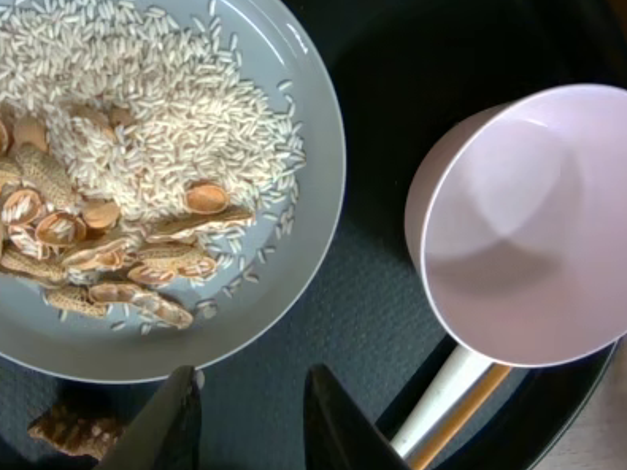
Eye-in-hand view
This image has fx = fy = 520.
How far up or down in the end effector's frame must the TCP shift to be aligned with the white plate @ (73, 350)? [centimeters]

8.9 down

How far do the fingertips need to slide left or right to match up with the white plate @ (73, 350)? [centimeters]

8.3 left

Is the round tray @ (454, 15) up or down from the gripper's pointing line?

up

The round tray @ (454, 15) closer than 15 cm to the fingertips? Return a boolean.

false

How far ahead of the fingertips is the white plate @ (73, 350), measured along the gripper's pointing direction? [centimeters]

11.1

